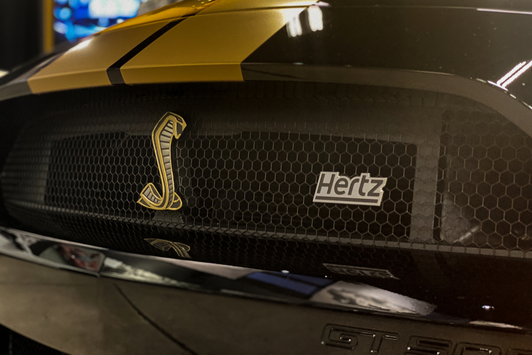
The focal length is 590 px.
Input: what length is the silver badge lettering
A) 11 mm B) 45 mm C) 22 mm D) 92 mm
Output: D)
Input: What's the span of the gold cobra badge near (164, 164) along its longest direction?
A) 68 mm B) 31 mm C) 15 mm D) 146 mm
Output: D)
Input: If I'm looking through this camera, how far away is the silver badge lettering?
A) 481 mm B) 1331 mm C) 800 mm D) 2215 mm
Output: C)
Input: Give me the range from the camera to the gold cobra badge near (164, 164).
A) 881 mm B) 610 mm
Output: A)
